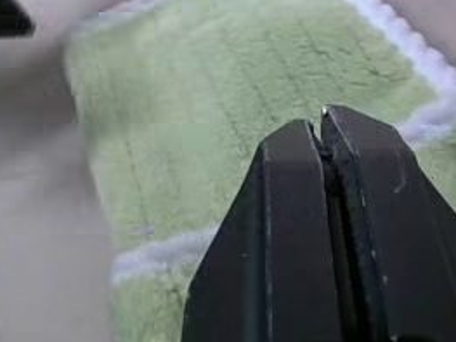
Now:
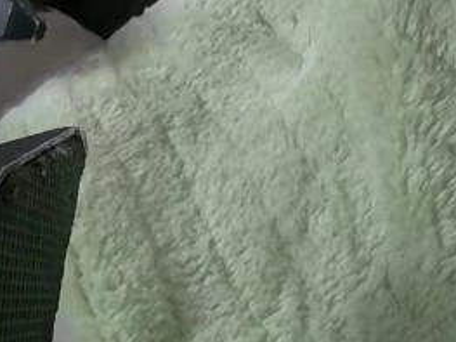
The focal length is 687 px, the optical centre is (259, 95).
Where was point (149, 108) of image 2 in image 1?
moved
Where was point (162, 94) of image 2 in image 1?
moved
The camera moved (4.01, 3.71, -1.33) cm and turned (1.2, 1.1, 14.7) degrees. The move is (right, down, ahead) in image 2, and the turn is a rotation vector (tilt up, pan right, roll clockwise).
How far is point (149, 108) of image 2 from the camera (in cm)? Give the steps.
Match in image 1: it moved, so can't triangulate
Estimated depth ≈ 17.6 cm
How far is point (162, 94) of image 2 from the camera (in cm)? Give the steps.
Match in image 1: it moved, so can't triangulate
Estimated depth ≈ 17.7 cm
